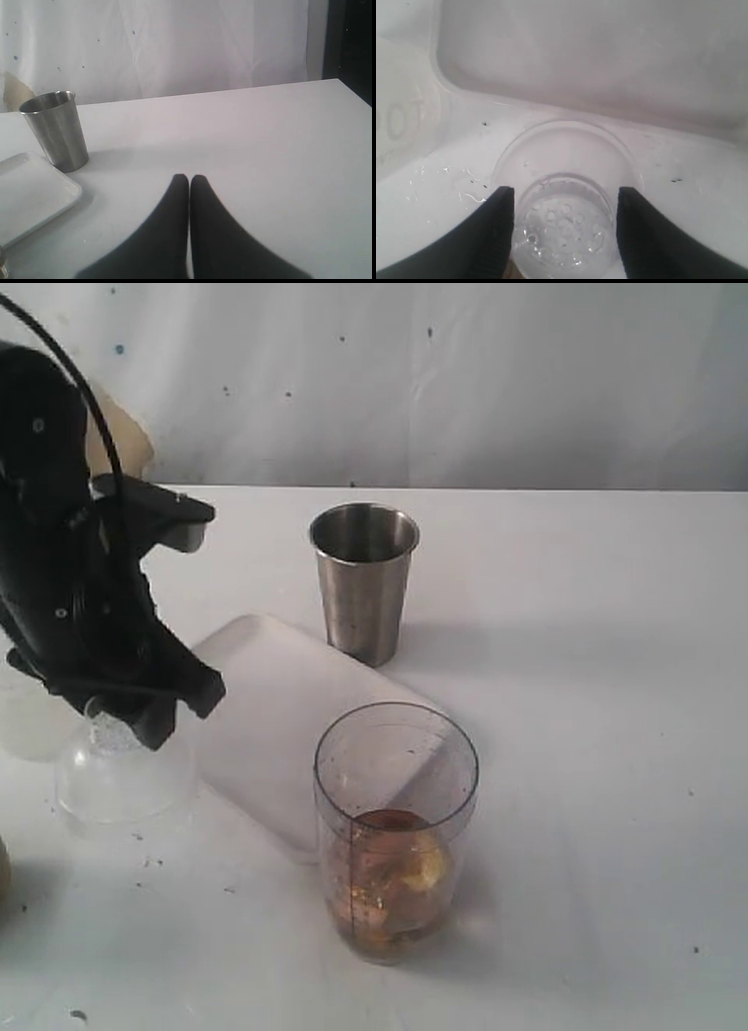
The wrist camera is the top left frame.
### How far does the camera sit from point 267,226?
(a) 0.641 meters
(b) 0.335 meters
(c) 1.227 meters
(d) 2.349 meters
(b)

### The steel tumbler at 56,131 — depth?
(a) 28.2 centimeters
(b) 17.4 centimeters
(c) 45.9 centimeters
(c)

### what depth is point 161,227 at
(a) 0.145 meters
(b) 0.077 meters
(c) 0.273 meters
(b)

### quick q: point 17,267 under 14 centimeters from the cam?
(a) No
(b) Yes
(a)

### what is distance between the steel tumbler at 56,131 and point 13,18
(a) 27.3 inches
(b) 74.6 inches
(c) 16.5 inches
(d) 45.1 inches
(c)

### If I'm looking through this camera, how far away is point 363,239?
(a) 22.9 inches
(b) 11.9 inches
(b)

